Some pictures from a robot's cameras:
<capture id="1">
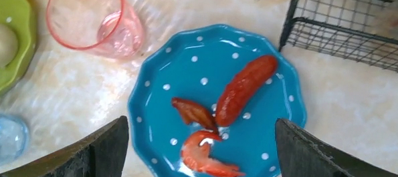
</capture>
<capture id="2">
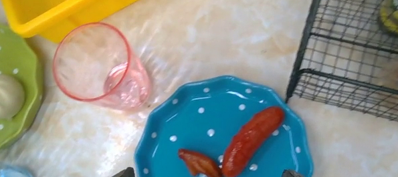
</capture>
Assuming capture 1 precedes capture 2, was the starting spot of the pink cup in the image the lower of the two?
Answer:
No.
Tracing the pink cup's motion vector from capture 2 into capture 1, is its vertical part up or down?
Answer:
Up.
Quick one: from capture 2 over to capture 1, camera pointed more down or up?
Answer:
Down.
